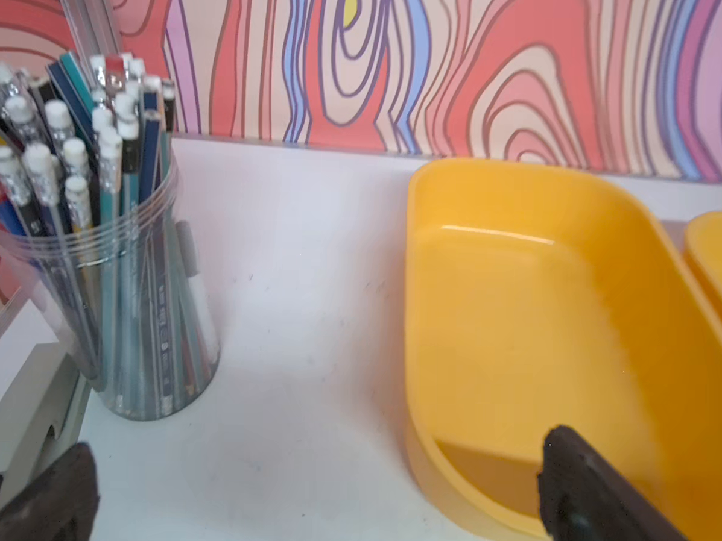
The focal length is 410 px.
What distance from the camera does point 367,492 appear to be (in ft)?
0.79

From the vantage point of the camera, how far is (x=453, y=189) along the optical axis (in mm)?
350

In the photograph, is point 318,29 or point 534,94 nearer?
point 318,29

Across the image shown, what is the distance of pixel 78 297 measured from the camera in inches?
6.48

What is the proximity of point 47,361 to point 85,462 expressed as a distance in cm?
18.9

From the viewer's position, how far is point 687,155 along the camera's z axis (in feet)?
1.61

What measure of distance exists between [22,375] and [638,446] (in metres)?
0.36

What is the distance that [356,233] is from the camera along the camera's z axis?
368 millimetres

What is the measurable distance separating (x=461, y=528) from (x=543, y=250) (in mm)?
220

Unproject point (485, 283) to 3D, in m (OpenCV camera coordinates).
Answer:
(0.093, 0.008, 0.344)

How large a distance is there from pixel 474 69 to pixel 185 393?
15.45 inches

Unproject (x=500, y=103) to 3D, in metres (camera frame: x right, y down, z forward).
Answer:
(0.143, -0.167, 0.454)

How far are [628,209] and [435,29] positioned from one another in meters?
0.23

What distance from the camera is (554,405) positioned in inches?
11.24

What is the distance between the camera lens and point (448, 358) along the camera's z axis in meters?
0.29

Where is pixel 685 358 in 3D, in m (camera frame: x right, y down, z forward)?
(0.173, 0.044, 0.264)

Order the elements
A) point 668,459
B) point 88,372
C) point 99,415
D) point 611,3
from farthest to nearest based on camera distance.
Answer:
point 611,3 → point 668,459 → point 99,415 → point 88,372

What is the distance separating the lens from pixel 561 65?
1.408 ft

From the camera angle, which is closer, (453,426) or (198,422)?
(198,422)

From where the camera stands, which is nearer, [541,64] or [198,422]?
[198,422]

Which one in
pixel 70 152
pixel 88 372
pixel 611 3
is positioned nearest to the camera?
pixel 70 152

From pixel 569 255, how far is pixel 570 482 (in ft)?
1.01

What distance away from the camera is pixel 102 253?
151 millimetres
